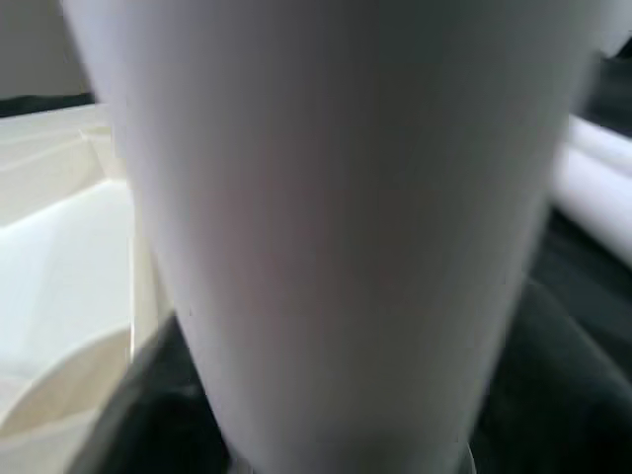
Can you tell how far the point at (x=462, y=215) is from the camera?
I'd say 1.9in.
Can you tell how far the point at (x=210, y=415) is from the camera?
I'd say 2.4in.
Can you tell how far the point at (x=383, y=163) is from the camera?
I'd say 1.8in.
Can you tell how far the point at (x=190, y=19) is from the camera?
I'd say 1.6in.
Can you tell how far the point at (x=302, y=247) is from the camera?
I'd say 1.9in.
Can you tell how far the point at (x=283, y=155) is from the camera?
I'd say 1.8in.
